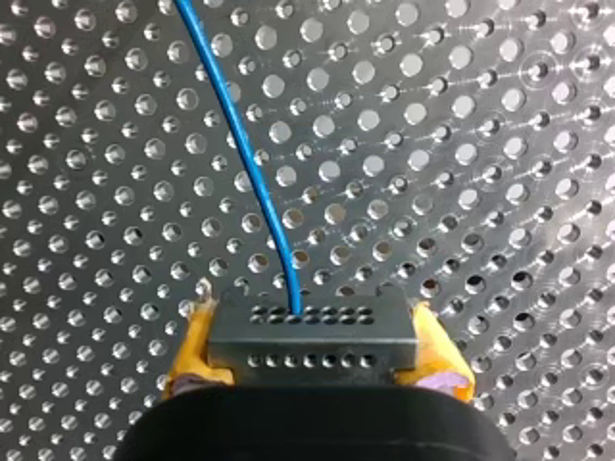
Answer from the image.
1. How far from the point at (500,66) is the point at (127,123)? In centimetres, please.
Approximately 16.7 cm
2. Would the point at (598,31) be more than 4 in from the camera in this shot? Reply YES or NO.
YES
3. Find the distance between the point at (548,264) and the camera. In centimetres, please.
Approximately 26.1 cm
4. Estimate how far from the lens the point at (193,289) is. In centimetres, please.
Approximately 28.6 cm
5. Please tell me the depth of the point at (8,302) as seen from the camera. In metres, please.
Approximately 0.302 m
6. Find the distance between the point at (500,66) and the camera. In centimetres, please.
Approximately 24.3 cm
